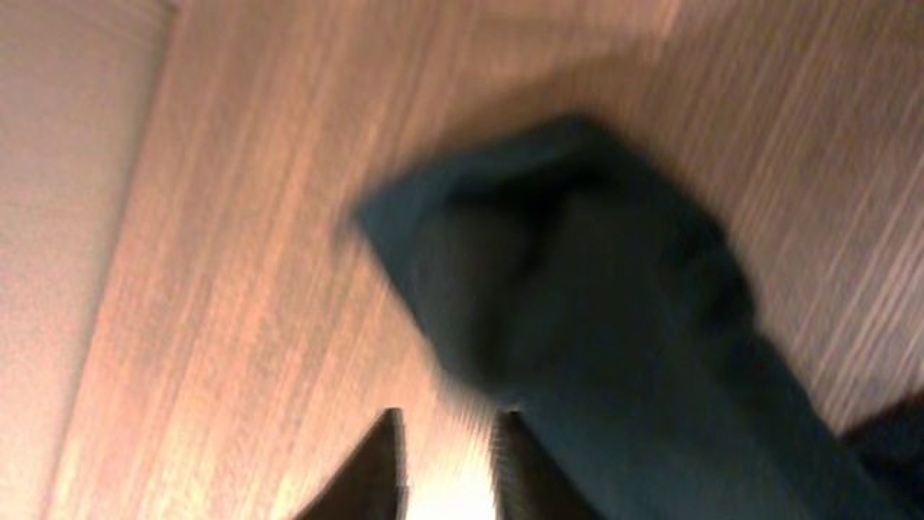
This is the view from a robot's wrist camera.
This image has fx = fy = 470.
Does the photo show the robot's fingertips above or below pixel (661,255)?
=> below
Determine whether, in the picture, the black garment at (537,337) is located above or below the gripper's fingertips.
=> above
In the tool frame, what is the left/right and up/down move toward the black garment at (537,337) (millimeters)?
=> right 36 mm; down 50 mm
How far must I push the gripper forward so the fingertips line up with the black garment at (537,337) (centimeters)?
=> approx. 10.7 cm
